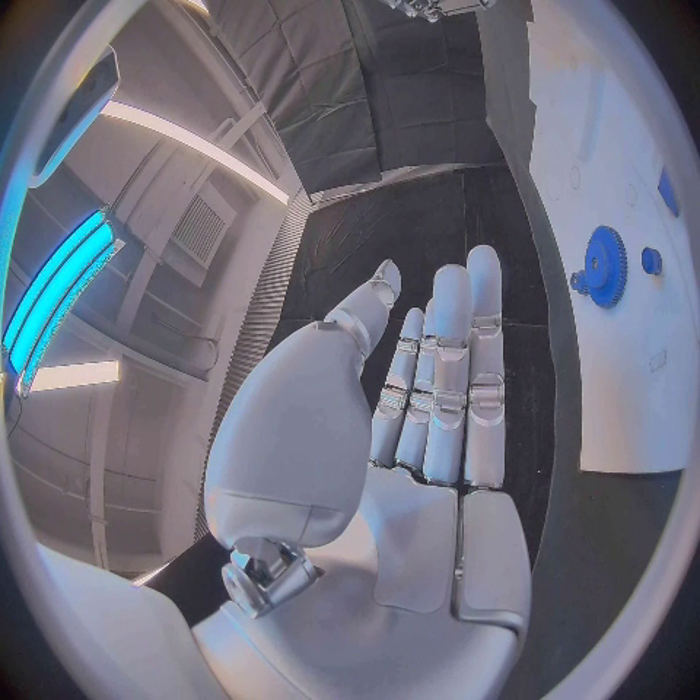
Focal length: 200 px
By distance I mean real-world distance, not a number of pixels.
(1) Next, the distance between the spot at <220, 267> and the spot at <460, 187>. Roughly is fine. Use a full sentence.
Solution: The vector from the spot at <220, 267> to the spot at <460, 187> has a length of 195 centimeters.
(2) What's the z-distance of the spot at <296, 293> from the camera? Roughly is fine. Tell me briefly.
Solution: The spot at <296, 293> sits 113 centimeters from the camera.
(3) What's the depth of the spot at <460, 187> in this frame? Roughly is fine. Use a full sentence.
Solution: In camera coordinates, the spot at <460, 187> has a depth of 81 centimeters.
